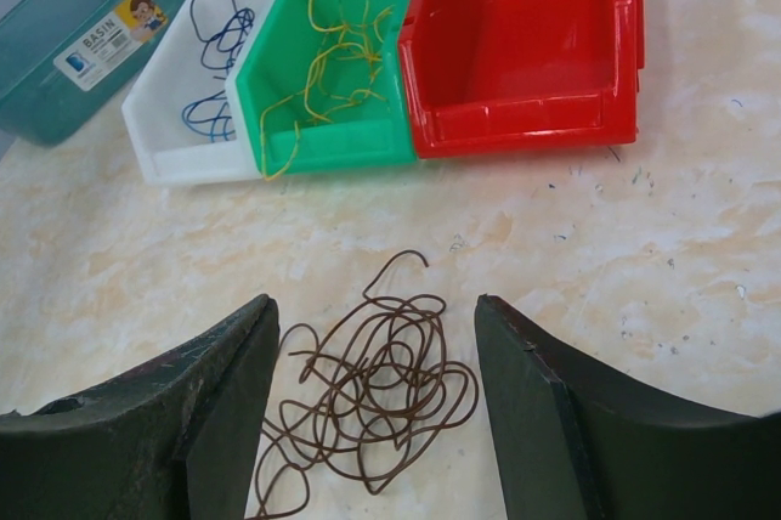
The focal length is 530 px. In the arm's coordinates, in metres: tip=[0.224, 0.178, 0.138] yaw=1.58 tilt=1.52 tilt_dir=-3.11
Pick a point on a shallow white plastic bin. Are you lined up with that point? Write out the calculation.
Shallow white plastic bin: pixel (193, 150)
Spot straight below the gripper: (502, 428)
Gap right in the image: about -0.193 m
Gap up in the image: about 0.215 m
Image right, in the arm's axes = (cos(yaw), sin(yaw)) = (cos(1.58), sin(1.58)) = (-0.009, 1.000)
Image up, in the arm's axes = (-sin(yaw), cos(yaw)) = (-1.000, -0.009)
Move = gap right * image right + gap up * image up = -0.193 * (-0.009, 1.000) + 0.215 * (-1.000, -0.009) = (-0.213, -0.195) m
New position = tip + move = (0.224, 0.178) + (-0.213, -0.195) = (0.011, -0.017) m
Length of the move = sqrt((-0.213)^2 + (-0.195)^2) = 0.289 m
Lined up (within 0.02 m)? 0.289 >= 0.02, so no
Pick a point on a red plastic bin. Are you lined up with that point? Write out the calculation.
Red plastic bin: pixel (522, 21)
Spot straight below the gripper: (502, 428)
Gap right in the image: about 0.057 m
Gap up in the image: about 0.273 m
Image right, in the arm's axes = (cos(yaw), sin(yaw)) = (cos(1.58), sin(1.58)) = (-0.009, 1.000)
Image up, in the arm's axes = (-sin(yaw), cos(yaw)) = (-1.000, -0.009)
Move = gap right * image right + gap up * image up = 0.057 * (-0.009, 1.000) + 0.273 * (-1.000, -0.009) = (-0.274, 0.055) m
New position = tip + move = (0.224, 0.178) + (-0.274, 0.055) = (-0.050, 0.233) m
Length of the move = sqrt((-0.274)^2 + 0.055^2) = 0.279 m
Lined up (within 0.02 m)? 0.279 >= 0.02, so no
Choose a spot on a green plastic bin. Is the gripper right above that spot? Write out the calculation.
Green plastic bin: pixel (358, 142)
Spot straight below the gripper: (502, 428)
Gap right in the image: about -0.055 m
Gap up in the image: about 0.169 m
Image right, in the arm's axes = (cos(yaw), sin(yaw)) = (cos(1.58), sin(1.58)) = (-0.009, 1.000)
Image up, in the arm's axes = (-sin(yaw), cos(yaw)) = (-1.000, -0.009)
Move = gap right * image right + gap up * image up = -0.055 * (-0.009, 1.000) + 0.169 * (-1.000, -0.009) = (-0.169, -0.057) m
New position = tip + move = (0.224, 0.178) + (-0.169, -0.057) = (0.055, 0.121) m
Length of the move = sqrt((-0.169)^2 + (-0.057)^2) = 0.178 m
Lined up (within 0.02 m)? 0.178 >= 0.02, so no
